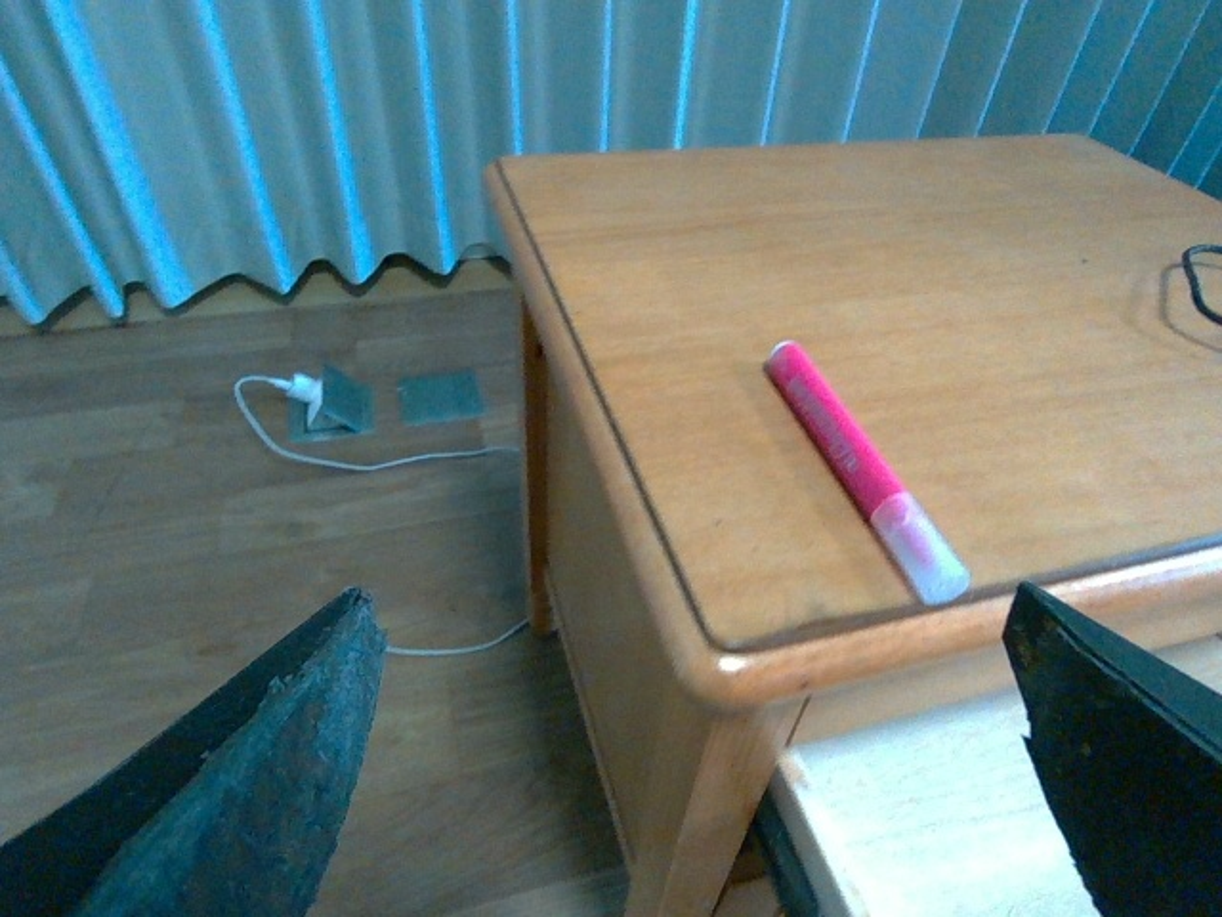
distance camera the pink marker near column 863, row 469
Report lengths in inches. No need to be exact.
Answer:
approx. 11 in
